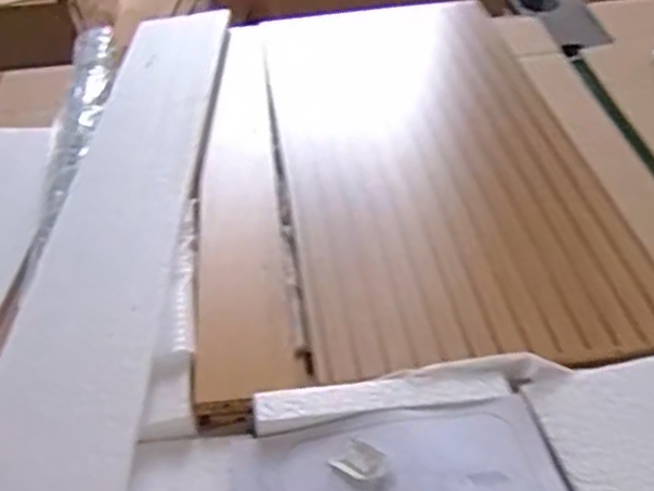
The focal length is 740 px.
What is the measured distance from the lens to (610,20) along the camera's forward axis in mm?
1242

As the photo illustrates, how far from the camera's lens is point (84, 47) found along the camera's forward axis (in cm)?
105.3

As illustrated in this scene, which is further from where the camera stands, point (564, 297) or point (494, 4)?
point (494, 4)

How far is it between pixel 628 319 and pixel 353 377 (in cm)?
22.5

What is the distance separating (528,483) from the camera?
0.490 m

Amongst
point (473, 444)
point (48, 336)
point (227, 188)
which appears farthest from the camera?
point (227, 188)

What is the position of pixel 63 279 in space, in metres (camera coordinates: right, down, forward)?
(-0.231, 0.030, 0.640)

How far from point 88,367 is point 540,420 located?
0.343m

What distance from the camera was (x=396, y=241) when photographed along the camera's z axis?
2.283ft

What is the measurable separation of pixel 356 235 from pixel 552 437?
10.65 inches

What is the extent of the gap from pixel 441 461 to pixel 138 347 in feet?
0.837

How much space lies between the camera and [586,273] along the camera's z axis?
2.090 ft

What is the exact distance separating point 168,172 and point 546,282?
39.6 cm

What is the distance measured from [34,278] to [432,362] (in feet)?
1.187

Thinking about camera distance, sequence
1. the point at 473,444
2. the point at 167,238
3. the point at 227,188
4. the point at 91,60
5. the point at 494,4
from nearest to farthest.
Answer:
the point at 473,444 < the point at 167,238 < the point at 227,188 < the point at 91,60 < the point at 494,4

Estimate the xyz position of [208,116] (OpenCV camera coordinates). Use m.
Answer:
(-0.139, -0.149, 0.873)

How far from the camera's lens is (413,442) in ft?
1.693

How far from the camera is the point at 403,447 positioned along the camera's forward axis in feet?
1.683

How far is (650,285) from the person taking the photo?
62.6 cm

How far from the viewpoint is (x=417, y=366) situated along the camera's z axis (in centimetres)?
57.2

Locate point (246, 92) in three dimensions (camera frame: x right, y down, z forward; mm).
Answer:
(-99, -186, 919)

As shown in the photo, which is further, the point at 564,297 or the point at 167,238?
the point at 167,238

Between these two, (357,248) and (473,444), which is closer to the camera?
(473,444)
